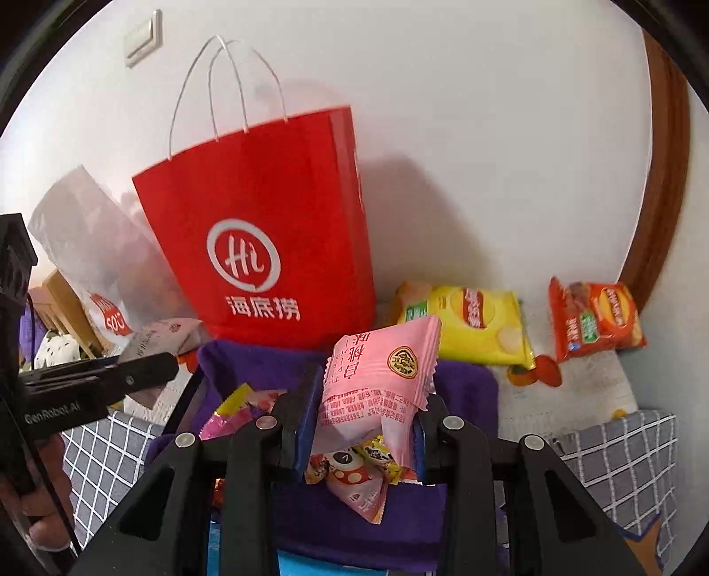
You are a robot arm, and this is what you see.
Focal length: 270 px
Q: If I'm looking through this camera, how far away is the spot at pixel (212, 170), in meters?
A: About 0.184 meters
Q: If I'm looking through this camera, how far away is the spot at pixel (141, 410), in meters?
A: About 0.274 meters
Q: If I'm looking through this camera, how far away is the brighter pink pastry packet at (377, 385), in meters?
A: About 0.088 meters
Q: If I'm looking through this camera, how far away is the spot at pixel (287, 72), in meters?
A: About 0.229 meters
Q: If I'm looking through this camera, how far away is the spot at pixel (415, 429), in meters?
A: About 0.081 meters
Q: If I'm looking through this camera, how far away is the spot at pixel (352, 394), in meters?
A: About 0.090 meters
